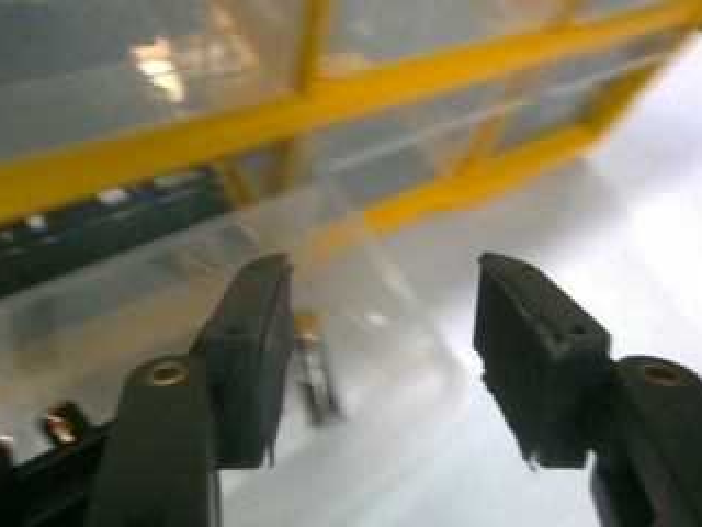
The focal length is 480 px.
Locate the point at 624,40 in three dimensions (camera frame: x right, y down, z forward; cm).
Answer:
(13.3, -10.9, 23.4)

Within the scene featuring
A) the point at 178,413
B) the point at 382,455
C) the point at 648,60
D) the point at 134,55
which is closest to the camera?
the point at 178,413

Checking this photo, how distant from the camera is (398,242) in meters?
0.275

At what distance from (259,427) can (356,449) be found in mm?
150

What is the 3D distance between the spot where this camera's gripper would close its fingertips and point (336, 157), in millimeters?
75

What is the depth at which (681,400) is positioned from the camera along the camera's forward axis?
6.3 cm

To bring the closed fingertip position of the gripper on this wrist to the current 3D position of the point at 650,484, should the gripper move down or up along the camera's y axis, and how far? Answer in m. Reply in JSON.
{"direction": "down", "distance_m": 0.020}

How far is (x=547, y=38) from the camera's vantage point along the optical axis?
198 mm

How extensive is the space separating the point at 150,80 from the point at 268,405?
8.9cm

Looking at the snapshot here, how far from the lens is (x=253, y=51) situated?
128 mm

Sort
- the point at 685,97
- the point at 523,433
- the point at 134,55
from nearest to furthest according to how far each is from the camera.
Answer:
the point at 523,433 < the point at 134,55 < the point at 685,97

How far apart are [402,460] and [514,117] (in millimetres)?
188

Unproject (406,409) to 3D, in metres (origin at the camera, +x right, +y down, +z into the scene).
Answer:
(0.027, 0.070, 0.228)

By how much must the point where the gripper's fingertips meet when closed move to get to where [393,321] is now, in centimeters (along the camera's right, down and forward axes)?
(1.5, 2.4, 13.7)

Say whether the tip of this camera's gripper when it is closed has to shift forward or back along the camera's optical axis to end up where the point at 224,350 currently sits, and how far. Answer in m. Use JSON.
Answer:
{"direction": "back", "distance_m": 0.040}

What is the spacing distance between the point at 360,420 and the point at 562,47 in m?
0.186

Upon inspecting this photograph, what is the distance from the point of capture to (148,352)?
209mm

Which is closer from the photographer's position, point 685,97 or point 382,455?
point 382,455

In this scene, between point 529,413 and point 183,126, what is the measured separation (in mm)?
112

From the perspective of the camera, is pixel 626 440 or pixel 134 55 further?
pixel 134 55

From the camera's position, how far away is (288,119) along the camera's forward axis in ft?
0.480

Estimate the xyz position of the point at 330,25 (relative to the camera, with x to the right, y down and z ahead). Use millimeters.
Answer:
(-6, -67, 132)

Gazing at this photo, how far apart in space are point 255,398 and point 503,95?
181 millimetres

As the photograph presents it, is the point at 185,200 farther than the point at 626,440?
Yes

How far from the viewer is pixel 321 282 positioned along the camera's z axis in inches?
9.83

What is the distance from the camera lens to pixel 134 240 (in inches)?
8.71

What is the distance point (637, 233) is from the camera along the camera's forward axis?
0.329 m
